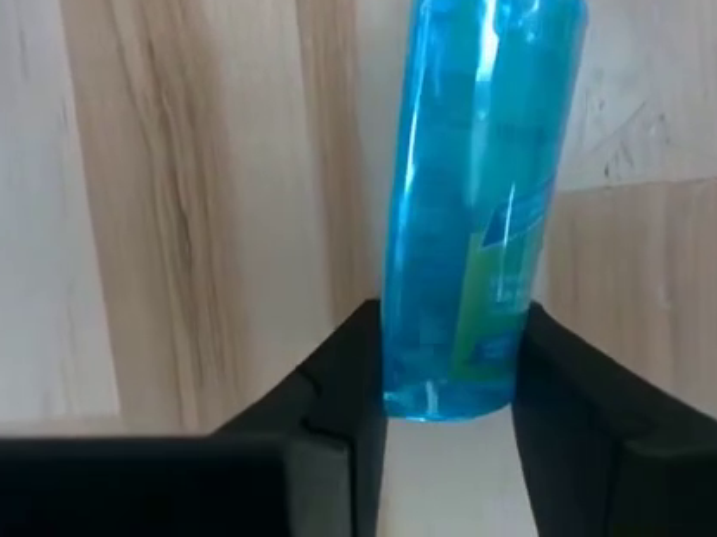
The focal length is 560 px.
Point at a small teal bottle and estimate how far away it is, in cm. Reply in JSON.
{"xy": [501, 18], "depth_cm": 7.4}
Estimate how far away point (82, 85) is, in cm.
9.6
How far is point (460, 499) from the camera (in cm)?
10.7
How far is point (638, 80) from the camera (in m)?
0.098
